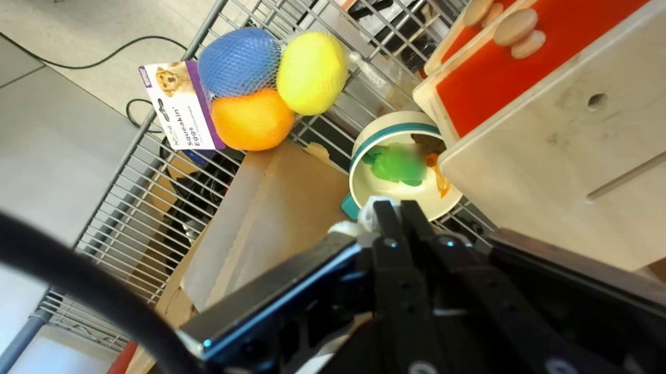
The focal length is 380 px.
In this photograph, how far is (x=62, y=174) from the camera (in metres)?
0.992

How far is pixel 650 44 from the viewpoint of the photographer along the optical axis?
0.527 feet

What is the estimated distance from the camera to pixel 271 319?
9.5 cm

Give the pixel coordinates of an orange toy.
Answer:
(443, 179)

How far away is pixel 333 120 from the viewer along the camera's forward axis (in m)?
0.435

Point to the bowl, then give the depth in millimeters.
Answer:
(382, 125), 391 millimeters

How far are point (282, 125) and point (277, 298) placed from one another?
0.305 metres

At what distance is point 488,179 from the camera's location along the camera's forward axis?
0.205 m

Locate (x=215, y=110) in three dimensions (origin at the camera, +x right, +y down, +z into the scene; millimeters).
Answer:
(-118, -77, 386)

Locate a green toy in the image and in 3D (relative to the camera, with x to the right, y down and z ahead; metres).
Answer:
(389, 164), at (0.064, -0.025, 0.424)

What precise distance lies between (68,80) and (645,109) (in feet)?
4.645

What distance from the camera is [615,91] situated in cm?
17.3

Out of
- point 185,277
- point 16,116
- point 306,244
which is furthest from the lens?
point 16,116

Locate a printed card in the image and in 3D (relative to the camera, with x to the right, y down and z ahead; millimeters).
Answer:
(179, 111), at (-168, -83, 423)

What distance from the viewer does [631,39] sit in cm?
16.0

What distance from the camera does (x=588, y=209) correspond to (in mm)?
208

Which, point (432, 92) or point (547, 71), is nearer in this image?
point (547, 71)

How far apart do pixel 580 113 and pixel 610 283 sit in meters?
0.112

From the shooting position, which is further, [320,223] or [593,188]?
[320,223]

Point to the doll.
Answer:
(369, 216)

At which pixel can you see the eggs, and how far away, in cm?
[265,104], 37.2 cm

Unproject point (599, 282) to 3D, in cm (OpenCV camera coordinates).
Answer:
(6.9, 2.5, 9.9)

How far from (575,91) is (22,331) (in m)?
0.979
